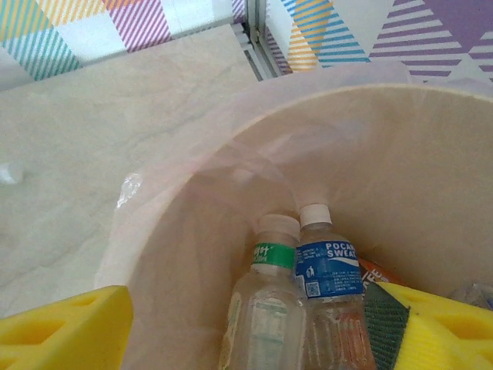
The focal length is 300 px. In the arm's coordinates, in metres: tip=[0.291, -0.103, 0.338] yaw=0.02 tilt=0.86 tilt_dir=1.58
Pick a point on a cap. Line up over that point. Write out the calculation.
Cap: at (312, 213)
Going straight down, the gripper lands at: (245, 310)
Gap right in the picture ≈ 0.060 m
Gap up in the picture ≈ 0.077 m
Picture right, in the arm's axes = (cos(yaw), sin(yaw)) = (cos(0.02), sin(0.02)) = (1.000, 0.020)
Picture up, in the arm's axes = (-sin(yaw), cos(yaw)) = (-0.020, 1.000)
Move = gap right × picture right + gap up × picture up = 0.060 × (1.000, 0.020) + 0.077 × (-0.020, 1.000) = (0.058, 0.078) m
New position = tip + move = (0.291, -0.103) + (0.058, 0.078) = (0.349, -0.025) m
Distance to move = √(0.058² + 0.078²) = 0.097 m
Lined up before the move (within 0.02 m)? 0.097 ≥ 0.02, so no
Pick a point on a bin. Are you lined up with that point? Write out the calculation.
Bin: at (396, 156)
Going straight down, the gripper lands at: (245, 310)
Gap right in the picture ≈ 0.098 m
Gap up in the picture ≈ 0.088 m
Picture right, in the arm's axes = (cos(yaw), sin(yaw)) = (cos(0.02), sin(0.02)) = (1.000, 0.020)
Picture up, in the arm's axes = (-sin(yaw), cos(yaw)) = (-0.020, 1.000)
Move = gap right × picture right + gap up × picture up = 0.098 × (1.000, 0.020) + 0.088 × (-0.020, 1.000) = (0.096, 0.090) m
New position = tip + move = (0.291, -0.103) + (0.096, 0.090) = (0.387, -0.013) m
Distance to move = √(0.096² + 0.090²) = 0.132 m
Lined up (within 0.02 m)? 0.132 ≥ 0.02, so no
